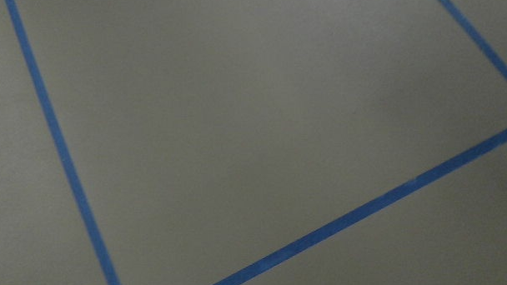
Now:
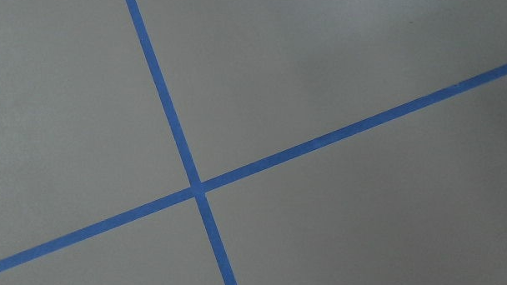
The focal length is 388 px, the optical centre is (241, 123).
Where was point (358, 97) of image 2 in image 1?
[304, 206]
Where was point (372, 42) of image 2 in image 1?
[314, 139]
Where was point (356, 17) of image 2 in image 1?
[295, 113]
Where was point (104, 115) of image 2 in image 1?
[28, 253]
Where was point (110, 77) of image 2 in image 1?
[33, 208]
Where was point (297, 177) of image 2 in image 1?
out of view
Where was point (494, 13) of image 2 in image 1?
[443, 94]
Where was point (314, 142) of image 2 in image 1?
[260, 263]
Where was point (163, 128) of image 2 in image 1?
[93, 263]
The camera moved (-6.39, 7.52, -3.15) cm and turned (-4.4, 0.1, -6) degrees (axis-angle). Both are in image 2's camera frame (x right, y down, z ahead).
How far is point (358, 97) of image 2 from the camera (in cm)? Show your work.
Same point in image 1: (304, 206)
Lens distortion: small
Without the rotation = (304, 206) rotated by (4.4, -0.1, 6) degrees = (295, 181)
Shift in y = 181 - 97 = 84 px
Pixels from centre = 181 - 123 = 58 px
Depth = (focal length · move down - pixels from centre · move ahead) / shift = (388 · 7.52 - 58 · (-3.15)) / 84 = (2917.76 - (-182.7)) / 84 = 3100.46 / 84 = 36.9 cm
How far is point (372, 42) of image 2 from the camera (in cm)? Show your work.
Same point in image 1: (314, 139)
Lens distortion: small
Without the rotation = (314, 139) rotated by (4.4, -0.1, 6) degrees = (313, 117)
Shift in y = 117 - 42 = 75 px
Pixels from centre = 117 - 123 = -6 px
Depth = (focal length · move down - pixels from centre · move ahead) / shift = (388 · 7.52 - (-6) · (-3.15)) / 75 = (2917.76 - 18.9) / 75 = 2898.86 / 75 = 38.7 cm
